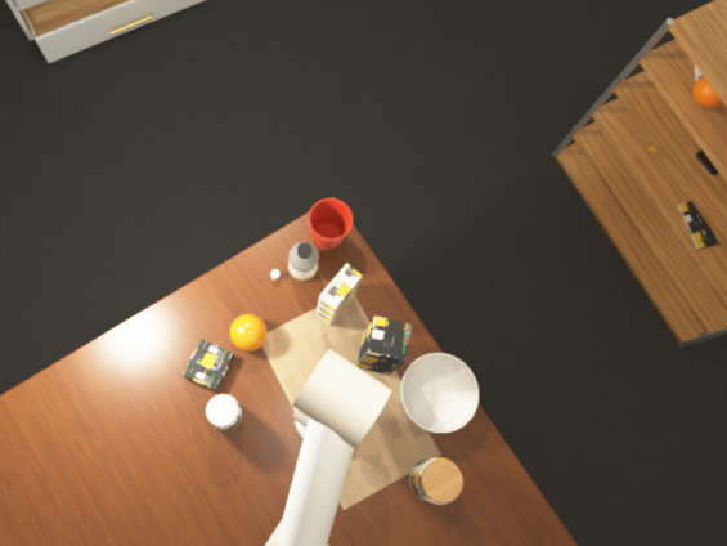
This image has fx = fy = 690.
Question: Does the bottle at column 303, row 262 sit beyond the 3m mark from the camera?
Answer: Nope.

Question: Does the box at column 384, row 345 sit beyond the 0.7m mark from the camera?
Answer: Yep.

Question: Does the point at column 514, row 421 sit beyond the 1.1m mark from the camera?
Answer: Yep.

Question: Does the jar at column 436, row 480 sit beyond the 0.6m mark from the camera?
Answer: Yep.

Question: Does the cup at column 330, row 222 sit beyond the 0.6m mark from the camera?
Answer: Yep.

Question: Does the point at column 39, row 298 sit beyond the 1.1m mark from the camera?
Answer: Yep.

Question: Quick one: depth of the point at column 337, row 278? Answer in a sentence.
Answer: The point at column 337, row 278 sits about 1.32m away.

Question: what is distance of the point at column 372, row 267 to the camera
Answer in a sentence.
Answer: That's 1.52m.

